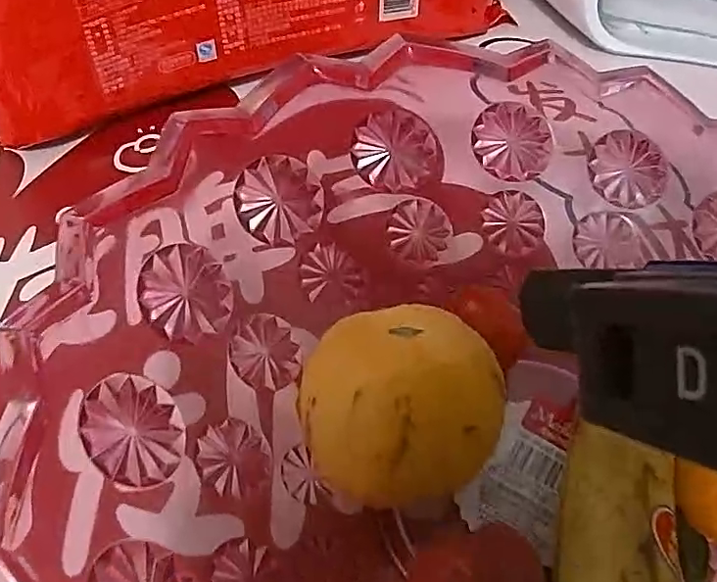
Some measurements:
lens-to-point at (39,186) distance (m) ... 0.266
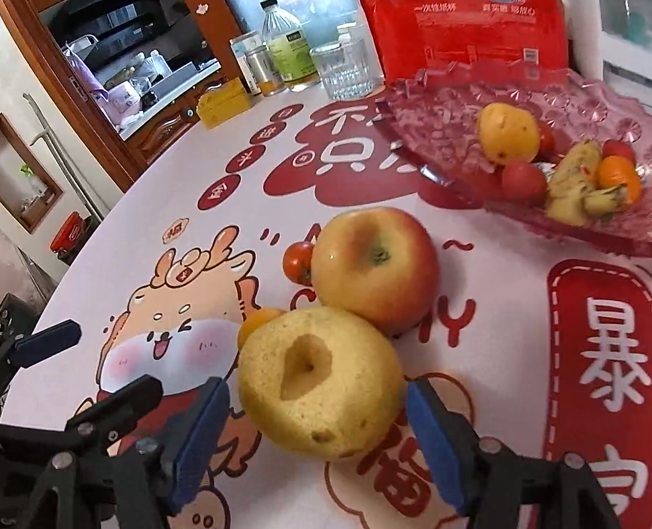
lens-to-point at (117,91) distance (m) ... 1.058
